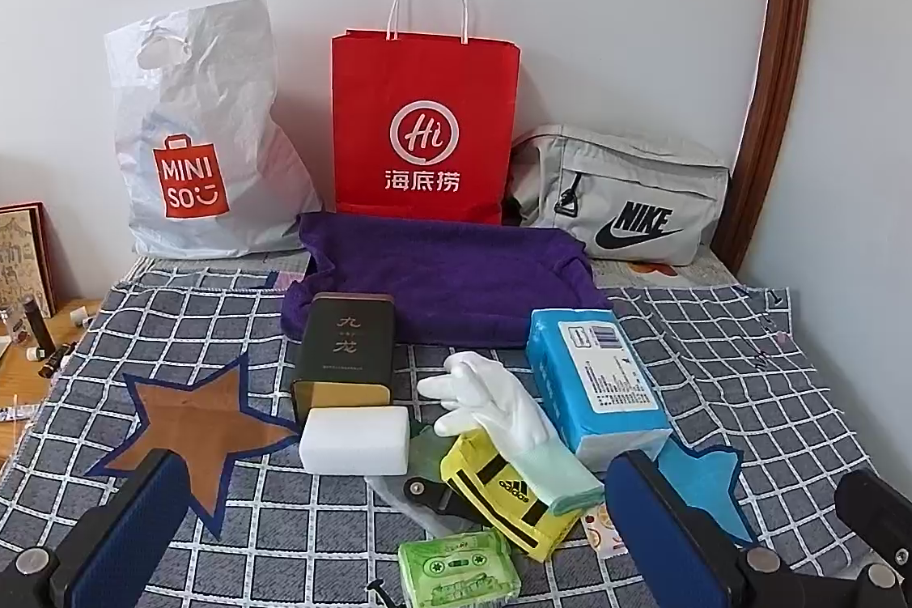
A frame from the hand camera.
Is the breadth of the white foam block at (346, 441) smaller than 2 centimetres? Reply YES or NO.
NO
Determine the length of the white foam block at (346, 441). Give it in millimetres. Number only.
83
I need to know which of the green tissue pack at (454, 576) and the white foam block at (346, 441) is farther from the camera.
white foam block
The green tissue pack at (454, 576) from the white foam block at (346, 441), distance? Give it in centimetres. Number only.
13.0
